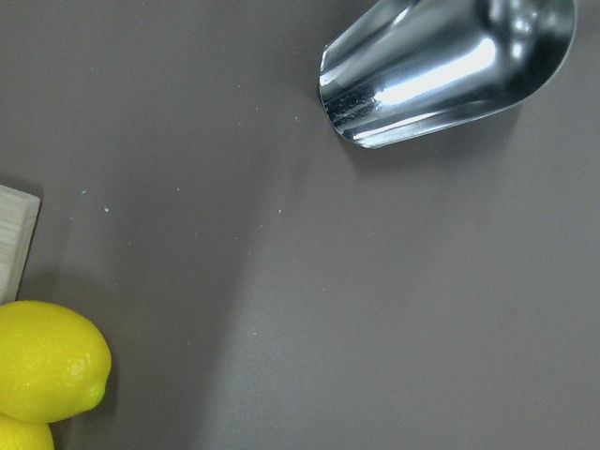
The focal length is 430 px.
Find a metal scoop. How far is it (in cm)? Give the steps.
Pixel: (441, 65)
Endpoints: (319, 74), (554, 74)
Span in pixels = 554 - 319 = 235 px
Physical span ≈ 13.7 cm
Distance = focal length * physical span / span in pixels = 430 * 13.7 / 235 = 25.1 cm
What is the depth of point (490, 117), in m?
0.289
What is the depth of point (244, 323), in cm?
30.2
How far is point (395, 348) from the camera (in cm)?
30.1
